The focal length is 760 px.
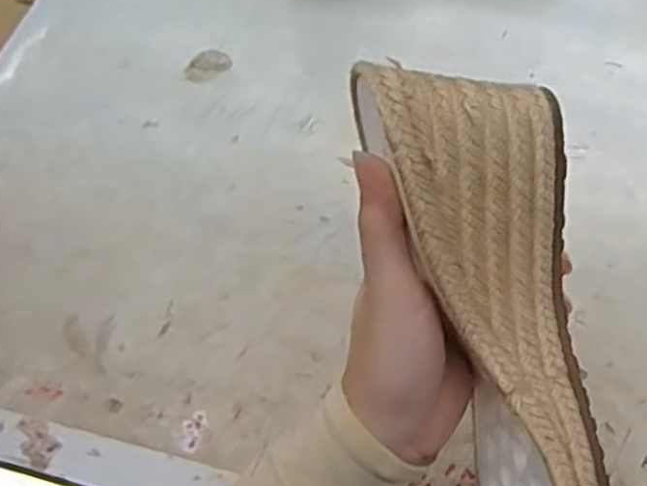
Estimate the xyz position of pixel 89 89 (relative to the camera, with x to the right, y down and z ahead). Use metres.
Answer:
(-0.159, -0.106, 0.573)

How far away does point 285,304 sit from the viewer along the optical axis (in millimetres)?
453

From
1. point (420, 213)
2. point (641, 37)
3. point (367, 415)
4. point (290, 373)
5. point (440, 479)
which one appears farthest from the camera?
point (641, 37)

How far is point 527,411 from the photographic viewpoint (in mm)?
280

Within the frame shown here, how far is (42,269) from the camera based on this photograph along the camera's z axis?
50.8 cm

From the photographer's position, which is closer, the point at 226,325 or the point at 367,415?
the point at 367,415

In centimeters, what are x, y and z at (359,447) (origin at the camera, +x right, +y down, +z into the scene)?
(1.5, 8.0, 29.2)

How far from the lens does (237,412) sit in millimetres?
425

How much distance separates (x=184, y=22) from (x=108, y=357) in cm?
25.4

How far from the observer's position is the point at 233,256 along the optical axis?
0.479 meters

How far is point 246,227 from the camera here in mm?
489

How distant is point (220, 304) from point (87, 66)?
228mm

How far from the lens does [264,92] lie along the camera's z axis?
0.539m

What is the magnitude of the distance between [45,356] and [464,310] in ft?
0.951

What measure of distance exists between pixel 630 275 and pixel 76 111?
1.276 feet

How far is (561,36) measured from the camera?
0.505 m

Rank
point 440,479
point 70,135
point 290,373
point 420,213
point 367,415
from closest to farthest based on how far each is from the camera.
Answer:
point 420,213 → point 367,415 → point 440,479 → point 290,373 → point 70,135

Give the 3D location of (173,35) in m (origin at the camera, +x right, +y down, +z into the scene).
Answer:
(-0.103, -0.146, 0.575)

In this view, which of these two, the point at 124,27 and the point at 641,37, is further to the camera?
the point at 124,27

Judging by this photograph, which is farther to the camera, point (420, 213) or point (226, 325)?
point (226, 325)

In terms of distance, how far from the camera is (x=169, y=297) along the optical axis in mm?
472

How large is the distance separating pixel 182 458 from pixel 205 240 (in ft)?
0.446

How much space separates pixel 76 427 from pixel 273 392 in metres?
0.111
